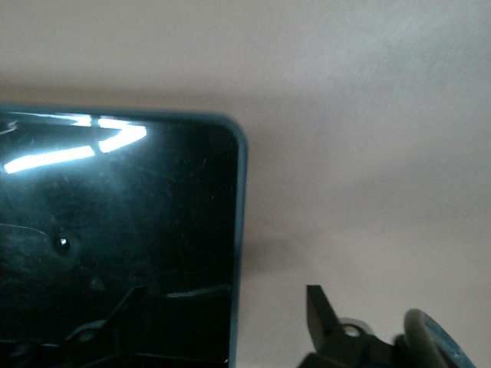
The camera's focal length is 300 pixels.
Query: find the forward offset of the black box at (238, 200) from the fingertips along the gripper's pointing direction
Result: 0.062 meters.
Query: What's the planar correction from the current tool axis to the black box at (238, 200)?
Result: Right: 0.005 meters; up: 0.042 meters.
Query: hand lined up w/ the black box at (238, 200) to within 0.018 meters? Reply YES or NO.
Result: NO.
